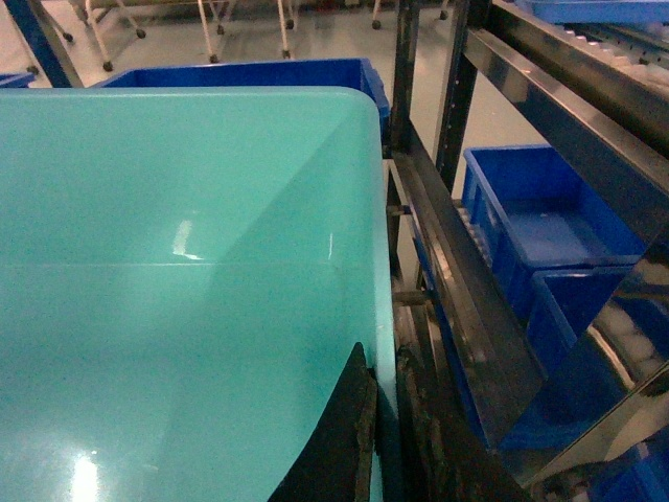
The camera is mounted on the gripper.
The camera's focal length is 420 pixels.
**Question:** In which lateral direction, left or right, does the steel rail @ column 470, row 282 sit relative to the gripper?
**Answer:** right

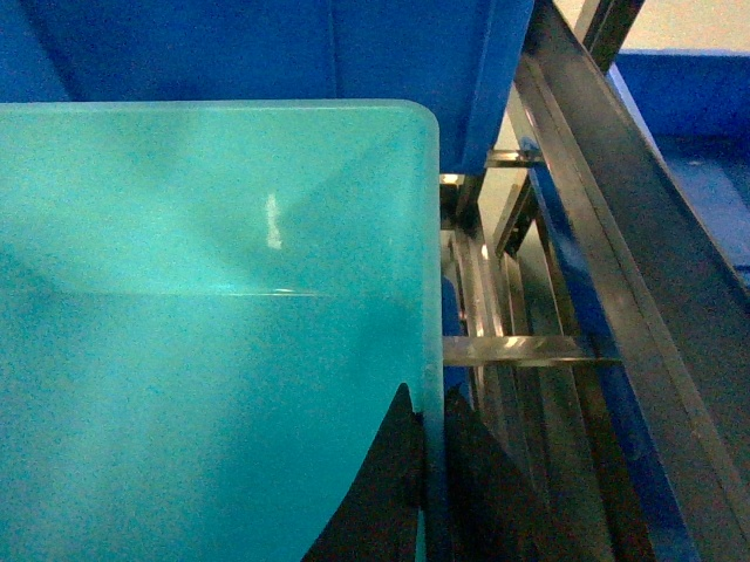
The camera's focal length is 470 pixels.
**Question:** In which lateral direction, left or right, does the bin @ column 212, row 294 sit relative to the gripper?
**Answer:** left

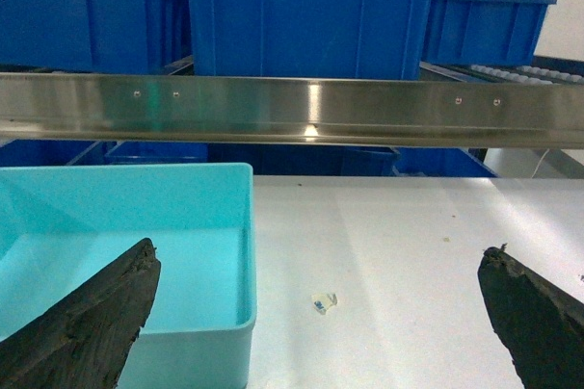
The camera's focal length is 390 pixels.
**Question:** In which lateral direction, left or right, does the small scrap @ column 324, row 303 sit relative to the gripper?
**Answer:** right

